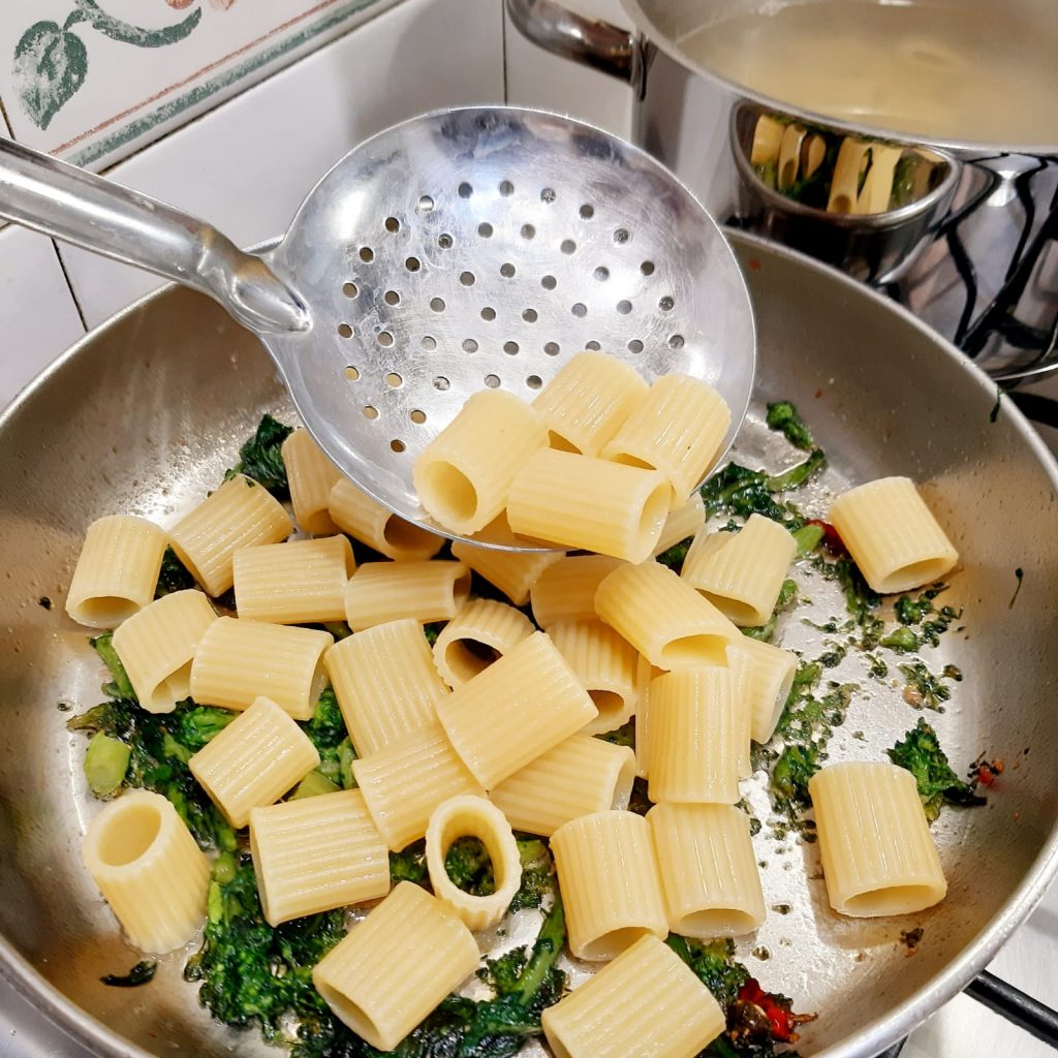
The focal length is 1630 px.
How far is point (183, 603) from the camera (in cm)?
40.4
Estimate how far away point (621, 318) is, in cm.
41.2
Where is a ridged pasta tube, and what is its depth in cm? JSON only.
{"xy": [397, 966], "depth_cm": 34.6}
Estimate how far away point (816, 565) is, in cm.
43.8
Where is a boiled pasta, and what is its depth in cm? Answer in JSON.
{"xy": [516, 710], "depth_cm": 37.2}
